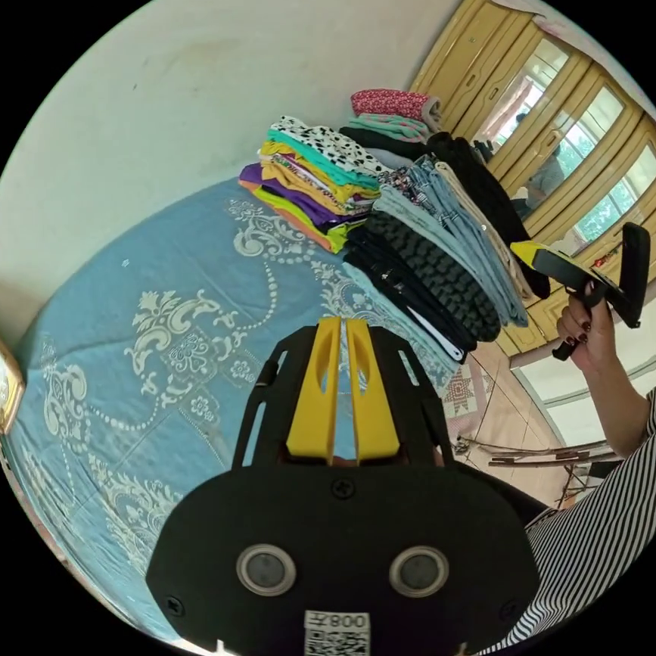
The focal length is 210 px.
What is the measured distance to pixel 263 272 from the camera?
41.6cm

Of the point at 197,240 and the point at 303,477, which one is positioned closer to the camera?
the point at 303,477

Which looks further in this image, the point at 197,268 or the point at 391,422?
the point at 197,268

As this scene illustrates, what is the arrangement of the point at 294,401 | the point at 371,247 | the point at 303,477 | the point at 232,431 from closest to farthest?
1. the point at 303,477
2. the point at 294,401
3. the point at 232,431
4. the point at 371,247

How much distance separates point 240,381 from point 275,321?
0.121m

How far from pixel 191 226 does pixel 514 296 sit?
0.666 m

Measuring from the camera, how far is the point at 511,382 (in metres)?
1.061

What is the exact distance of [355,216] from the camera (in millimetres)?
423

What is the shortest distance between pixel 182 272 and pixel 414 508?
0.485 meters

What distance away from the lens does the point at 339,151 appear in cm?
34.0

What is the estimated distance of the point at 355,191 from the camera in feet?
1.185

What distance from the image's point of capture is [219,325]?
354 mm

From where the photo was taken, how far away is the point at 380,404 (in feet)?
0.243

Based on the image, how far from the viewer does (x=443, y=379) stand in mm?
409

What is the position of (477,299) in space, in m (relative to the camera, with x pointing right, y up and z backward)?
(0.249, 0.048, -0.299)

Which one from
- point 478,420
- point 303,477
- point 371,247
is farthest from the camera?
point 478,420

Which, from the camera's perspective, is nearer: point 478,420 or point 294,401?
point 294,401

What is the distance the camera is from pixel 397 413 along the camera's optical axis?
7.0 centimetres

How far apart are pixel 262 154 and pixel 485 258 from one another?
1.717 ft

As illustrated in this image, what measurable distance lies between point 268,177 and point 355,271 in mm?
303

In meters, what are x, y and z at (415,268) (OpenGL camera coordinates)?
(0.152, 0.104, -0.345)

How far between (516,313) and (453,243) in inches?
6.53

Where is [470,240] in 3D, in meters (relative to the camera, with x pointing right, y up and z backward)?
(0.203, 0.126, -0.249)
